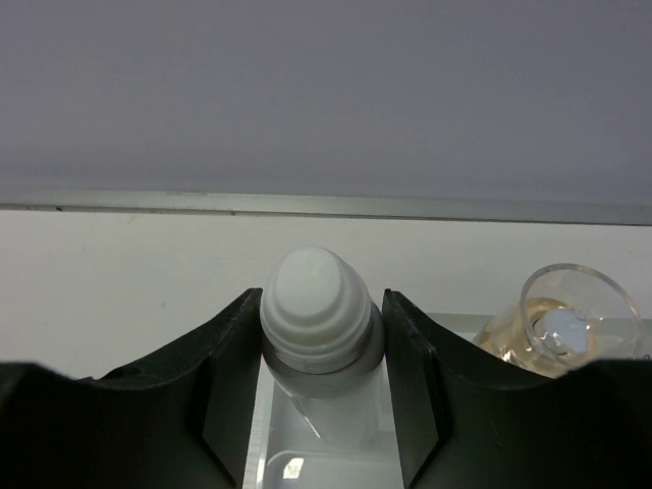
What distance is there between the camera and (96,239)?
372 mm

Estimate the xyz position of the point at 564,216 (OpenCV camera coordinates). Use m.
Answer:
(0.228, -0.025, 0.374)

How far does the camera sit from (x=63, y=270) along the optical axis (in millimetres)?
357

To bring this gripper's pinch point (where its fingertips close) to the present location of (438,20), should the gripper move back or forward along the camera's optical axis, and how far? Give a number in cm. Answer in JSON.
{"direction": "forward", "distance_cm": 9.5}

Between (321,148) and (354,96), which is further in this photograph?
(321,148)

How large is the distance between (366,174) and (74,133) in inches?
10.43

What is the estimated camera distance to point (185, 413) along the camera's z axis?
6.8cm

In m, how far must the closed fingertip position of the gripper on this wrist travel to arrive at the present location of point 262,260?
0.211

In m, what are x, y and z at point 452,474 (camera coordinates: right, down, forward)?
(0.023, 0.040, 0.069)

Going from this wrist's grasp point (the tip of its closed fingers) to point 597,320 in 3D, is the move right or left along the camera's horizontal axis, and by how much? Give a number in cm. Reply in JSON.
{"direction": "right", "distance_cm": 10.6}

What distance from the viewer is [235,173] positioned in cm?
38.6

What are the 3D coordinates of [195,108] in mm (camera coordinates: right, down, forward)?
(-102, -108, 320)

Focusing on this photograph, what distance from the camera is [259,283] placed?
13.44 inches

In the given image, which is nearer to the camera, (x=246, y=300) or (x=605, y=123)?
(x=246, y=300)

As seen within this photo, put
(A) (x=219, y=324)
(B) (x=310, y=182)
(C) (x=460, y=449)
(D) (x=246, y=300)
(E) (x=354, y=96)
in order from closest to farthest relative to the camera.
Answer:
(C) (x=460, y=449) < (A) (x=219, y=324) < (D) (x=246, y=300) < (E) (x=354, y=96) < (B) (x=310, y=182)

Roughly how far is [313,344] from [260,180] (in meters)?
0.303

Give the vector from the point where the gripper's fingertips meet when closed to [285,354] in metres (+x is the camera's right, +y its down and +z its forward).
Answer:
(-0.010, 0.011, -0.035)

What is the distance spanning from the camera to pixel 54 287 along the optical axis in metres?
0.348

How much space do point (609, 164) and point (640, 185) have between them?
0.160 feet

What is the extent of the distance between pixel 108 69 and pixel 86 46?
0.065 ft

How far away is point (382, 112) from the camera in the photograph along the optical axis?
0.310 metres

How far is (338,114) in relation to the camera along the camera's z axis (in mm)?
316

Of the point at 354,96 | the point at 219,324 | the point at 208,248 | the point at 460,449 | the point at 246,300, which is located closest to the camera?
the point at 460,449

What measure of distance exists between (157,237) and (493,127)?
12.02 inches

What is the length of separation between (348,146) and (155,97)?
6.30 inches

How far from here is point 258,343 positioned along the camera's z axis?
0.131 meters
